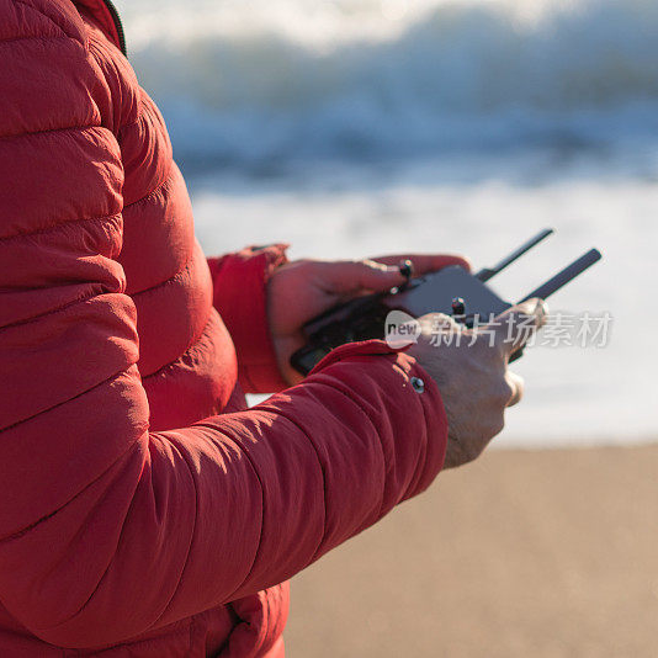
1. Answer this for the image: the jacket cuff located at (406, 407) closer to the camera than the spot at pixel (276, 323)? Format: JSON
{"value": true}
2. Taking depth into account, what's the distance between the drone remote controller located at (426, 301) and the jacket cuff located at (406, 407) in centimetres? Format: JSON
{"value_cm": 29.1}
3. Which one is farther, camera-wise: the drone remote controller located at (426, 301) or the spot at pixel (176, 335)? Format: JSON
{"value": "drone remote controller located at (426, 301)"}
